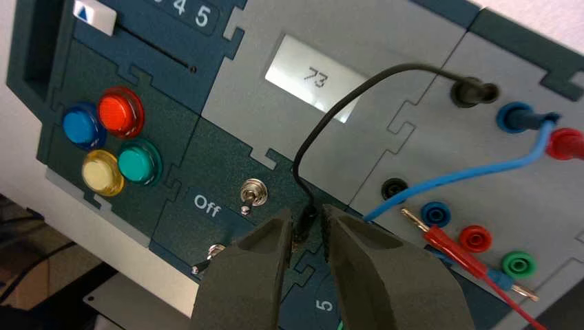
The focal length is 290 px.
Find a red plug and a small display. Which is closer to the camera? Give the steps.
Red plug: pixel (565, 149), depth ≈ 12.2 cm
Small display: pixel (305, 72), depth ≈ 15.1 cm
Depths: 12.2 < 15.1
Closer: red plug
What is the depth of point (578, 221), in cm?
13.3
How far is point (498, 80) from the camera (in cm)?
12.9
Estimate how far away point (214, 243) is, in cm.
19.2
